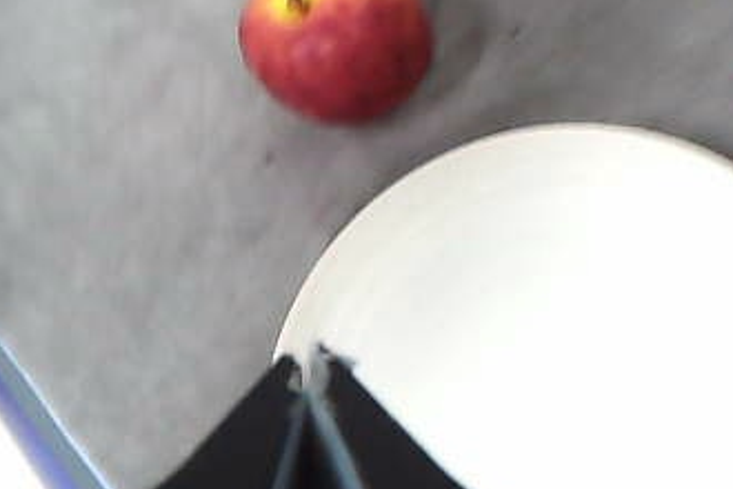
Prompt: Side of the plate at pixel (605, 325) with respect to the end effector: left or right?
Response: right

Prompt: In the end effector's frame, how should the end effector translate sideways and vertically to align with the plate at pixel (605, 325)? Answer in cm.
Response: 9.8 right, then 9.7 down

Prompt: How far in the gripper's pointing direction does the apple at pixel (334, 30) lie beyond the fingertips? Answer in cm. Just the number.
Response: 25.8

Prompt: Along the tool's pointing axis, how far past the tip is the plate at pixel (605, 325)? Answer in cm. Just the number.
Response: 18.6

